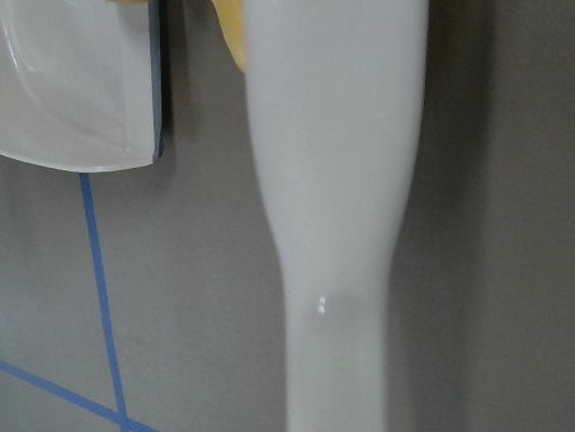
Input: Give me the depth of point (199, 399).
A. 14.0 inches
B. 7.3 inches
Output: A
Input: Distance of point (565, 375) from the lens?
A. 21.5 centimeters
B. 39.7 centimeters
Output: A
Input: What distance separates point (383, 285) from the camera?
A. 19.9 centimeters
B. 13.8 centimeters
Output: B
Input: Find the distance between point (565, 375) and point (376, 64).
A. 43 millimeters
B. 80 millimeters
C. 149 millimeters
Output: C
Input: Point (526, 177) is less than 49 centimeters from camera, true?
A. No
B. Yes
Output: B
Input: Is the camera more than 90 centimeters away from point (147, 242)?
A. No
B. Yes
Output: A
